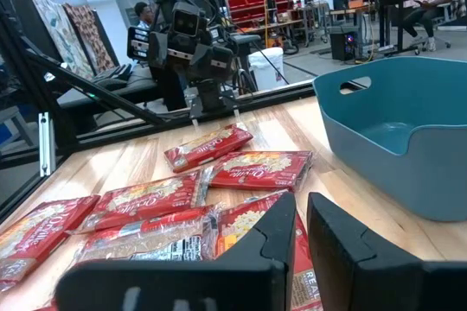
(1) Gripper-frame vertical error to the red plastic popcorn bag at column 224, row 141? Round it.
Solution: The TCP, moving up or down in gripper coordinates to center on the red plastic popcorn bag at column 224, row 141, needs to go 0.11 meters down.
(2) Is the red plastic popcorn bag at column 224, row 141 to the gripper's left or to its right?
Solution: Left, that's it.
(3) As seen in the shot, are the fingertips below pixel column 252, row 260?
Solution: No.
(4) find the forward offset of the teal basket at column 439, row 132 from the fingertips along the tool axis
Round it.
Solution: Approximately 0.13 meters.
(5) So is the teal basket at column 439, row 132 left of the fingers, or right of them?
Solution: Right, I think.
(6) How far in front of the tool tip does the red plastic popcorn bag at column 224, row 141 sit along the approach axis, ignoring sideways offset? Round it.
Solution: The red plastic popcorn bag at column 224, row 141 is 0.42 meters ahead.
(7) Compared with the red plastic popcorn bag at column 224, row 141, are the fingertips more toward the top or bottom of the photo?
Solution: The fingertips are closer to the bottom edge than the red plastic popcorn bag at column 224, row 141.
